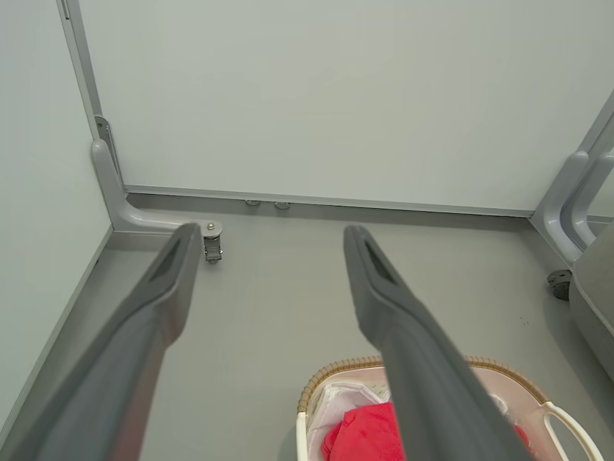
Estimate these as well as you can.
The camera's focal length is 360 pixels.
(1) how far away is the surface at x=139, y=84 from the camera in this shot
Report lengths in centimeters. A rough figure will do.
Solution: I'd say 65 cm.
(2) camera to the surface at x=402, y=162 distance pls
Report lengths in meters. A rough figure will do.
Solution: The surface at x=402, y=162 sits about 0.79 m away.
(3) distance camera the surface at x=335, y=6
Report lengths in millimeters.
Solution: I'd estimate 592 mm.
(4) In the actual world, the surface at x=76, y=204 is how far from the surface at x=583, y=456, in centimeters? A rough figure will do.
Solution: 86 cm
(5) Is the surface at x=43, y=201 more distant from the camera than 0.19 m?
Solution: yes
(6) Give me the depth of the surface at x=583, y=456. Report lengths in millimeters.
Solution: I'd estimate 540 mm.
